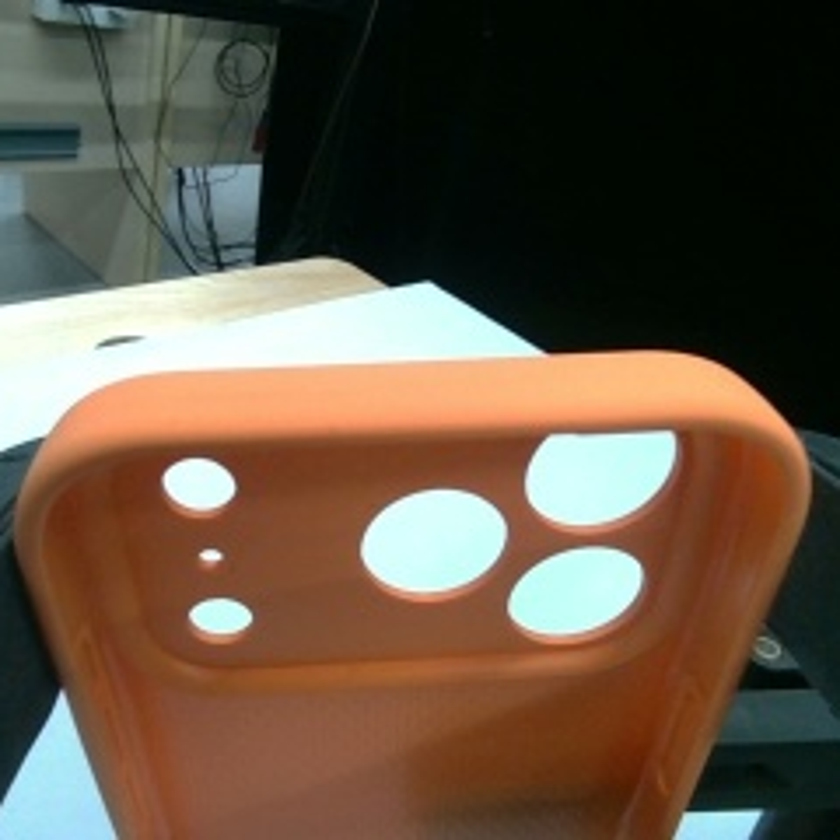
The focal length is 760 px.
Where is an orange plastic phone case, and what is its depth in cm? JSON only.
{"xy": [323, 691], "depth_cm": 9.7}
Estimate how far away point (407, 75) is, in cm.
143.4
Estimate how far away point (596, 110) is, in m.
1.27
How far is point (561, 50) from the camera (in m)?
1.29
